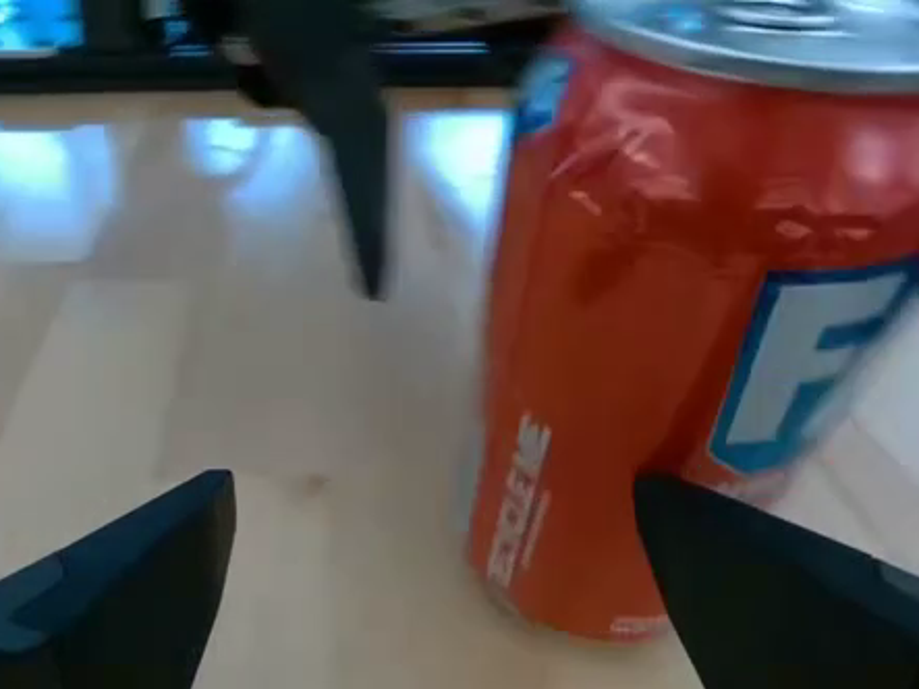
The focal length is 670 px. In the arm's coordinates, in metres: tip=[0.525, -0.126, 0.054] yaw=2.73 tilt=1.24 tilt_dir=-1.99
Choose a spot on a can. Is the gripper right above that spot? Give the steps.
Can: at (758, 138)
Where the gripper would land: (415, 669)
Offset right in the image ~ 0.034 m
Offset up in the image ~ 0.008 m
Image right, in the arm's axes = (cos(yaw), sin(yaw)) = (cos(2.73), sin(2.73)) = (-0.916, 0.400)
Image up, in the arm's axes = (-sin(yaw), cos(yaw)) = (-0.400, -0.916)
Move = offset right * image right + offset up * image up = 0.034 * (-0.916, 0.400) + 0.008 * (-0.400, -0.916) = (-0.034, 0.006) m
Goal = tip + move = (0.525, -0.126) + (-0.034, 0.006) = (0.491, -0.120) m
Distance to move = sqrt((-0.034)**2 + 0.006**2) = 0.035 m
Lined up (within 0.02 m)? 0.035 >= 0.02, so no
